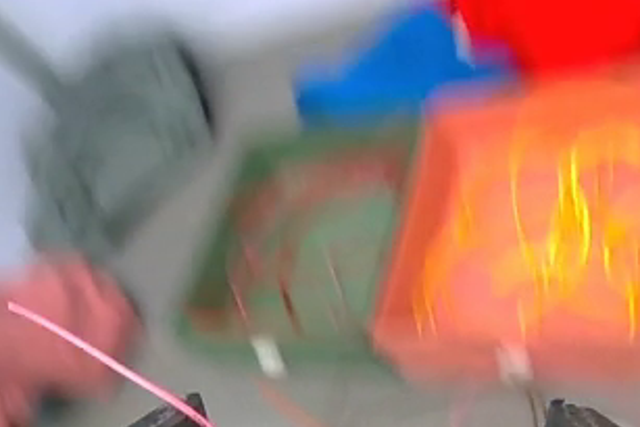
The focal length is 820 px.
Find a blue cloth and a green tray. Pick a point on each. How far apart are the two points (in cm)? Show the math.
Blue cloth: pixel (413, 61), depth: about 64.3 cm
Green tray: pixel (292, 311), depth: about 64.7 cm
Offset across the image: about 21.9 cm
Depth offset = 64.7 - 64.3 = 0.4 cm
Total distance = sqrt(offset across the image^2 + depth offset^2) = sqrt(21.9^2 + 0.4^2) = 21.9 cm
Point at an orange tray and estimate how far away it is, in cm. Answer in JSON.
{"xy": [538, 267], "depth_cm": 55.2}
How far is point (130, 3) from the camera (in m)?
0.873
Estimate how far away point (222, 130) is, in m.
0.809
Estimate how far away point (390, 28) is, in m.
0.669
